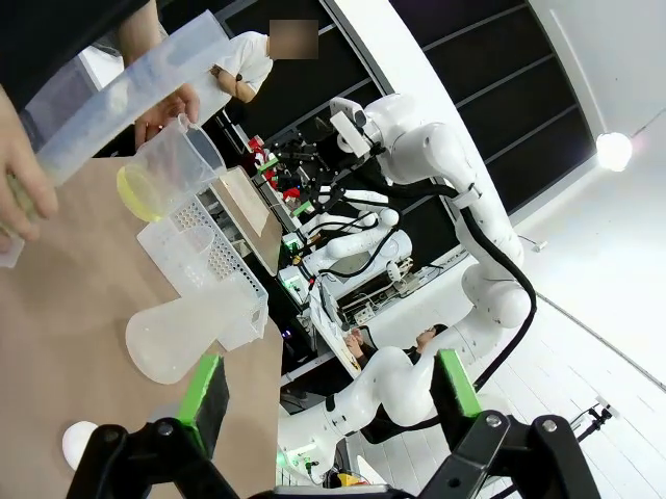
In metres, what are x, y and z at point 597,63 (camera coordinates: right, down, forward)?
(3.624, -2.599, 3.671)

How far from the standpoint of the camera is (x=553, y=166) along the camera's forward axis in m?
4.64

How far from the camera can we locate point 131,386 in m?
0.38

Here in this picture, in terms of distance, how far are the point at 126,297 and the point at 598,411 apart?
877mm

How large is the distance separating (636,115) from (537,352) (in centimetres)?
359.9

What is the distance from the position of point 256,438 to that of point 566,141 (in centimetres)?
571.8

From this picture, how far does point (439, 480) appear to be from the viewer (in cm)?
7.6

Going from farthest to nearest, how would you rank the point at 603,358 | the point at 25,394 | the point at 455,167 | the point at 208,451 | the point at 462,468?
the point at 603,358 → the point at 455,167 → the point at 25,394 → the point at 208,451 → the point at 462,468

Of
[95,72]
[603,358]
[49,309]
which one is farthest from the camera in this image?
[603,358]

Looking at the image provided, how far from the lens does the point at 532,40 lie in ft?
13.48

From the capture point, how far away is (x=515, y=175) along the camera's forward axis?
4.62 meters

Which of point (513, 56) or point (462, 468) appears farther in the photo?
point (513, 56)

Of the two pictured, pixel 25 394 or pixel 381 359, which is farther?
pixel 381 359

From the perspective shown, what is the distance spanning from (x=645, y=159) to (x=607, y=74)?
134.2 centimetres

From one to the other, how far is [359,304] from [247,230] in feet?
12.07

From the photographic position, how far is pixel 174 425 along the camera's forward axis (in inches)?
3.68

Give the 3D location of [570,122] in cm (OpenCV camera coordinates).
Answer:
(353.6, -196.7, 448.2)

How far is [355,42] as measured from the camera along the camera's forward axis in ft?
12.53

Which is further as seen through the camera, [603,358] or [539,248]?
[539,248]

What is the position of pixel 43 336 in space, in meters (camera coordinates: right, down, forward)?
(-0.282, 0.079, 0.290)

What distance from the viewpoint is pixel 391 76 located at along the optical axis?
3916 mm

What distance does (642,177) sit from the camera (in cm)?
365.5

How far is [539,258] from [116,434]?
4.50 m
